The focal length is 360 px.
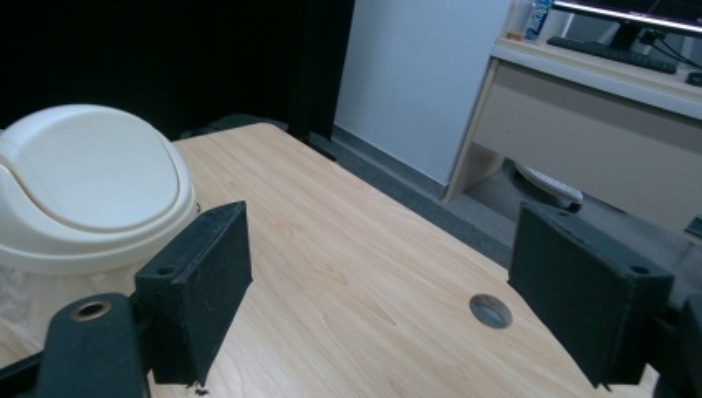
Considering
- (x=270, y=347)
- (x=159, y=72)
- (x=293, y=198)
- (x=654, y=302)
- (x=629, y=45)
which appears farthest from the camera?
(x=159, y=72)

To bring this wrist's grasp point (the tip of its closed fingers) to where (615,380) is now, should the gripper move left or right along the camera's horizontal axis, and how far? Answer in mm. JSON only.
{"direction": "right", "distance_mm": 42}

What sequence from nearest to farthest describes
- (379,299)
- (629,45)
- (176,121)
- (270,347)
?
(270,347), (379,299), (629,45), (176,121)

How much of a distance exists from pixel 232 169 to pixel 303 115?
124.4 centimetres

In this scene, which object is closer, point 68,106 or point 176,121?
point 68,106

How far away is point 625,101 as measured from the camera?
1.142 metres

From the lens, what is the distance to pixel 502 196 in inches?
73.48

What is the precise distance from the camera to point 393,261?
0.455 metres

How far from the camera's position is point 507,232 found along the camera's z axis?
63.25 inches

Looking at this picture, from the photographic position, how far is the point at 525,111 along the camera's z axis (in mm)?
1359

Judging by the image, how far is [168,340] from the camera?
0.214 feet

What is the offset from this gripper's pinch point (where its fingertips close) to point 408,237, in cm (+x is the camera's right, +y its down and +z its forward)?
(7.1, 4.8, 38.5)

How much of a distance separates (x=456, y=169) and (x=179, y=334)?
5.509ft

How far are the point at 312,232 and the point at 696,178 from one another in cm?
127.5

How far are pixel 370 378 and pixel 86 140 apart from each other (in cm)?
29.0

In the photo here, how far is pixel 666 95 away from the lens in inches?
41.47

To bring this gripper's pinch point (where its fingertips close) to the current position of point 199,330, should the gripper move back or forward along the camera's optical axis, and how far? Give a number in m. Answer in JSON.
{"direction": "back", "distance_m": 0.044}

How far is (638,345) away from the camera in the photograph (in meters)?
0.066

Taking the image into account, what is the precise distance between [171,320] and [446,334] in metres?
0.360

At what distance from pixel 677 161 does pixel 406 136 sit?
3.302 ft

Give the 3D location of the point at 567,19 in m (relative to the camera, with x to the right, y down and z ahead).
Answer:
(0.896, -0.742, 1.477)

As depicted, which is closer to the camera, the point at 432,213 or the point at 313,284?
the point at 313,284

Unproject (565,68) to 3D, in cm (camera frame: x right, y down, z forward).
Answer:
(72.1, -43.5, 119.7)

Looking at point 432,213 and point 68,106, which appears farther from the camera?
point 432,213

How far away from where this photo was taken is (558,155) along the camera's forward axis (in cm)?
133.7

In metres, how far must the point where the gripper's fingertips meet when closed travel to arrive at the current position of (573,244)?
0.053

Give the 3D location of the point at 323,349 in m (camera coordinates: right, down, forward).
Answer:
(-0.025, 0.142, 0.340)
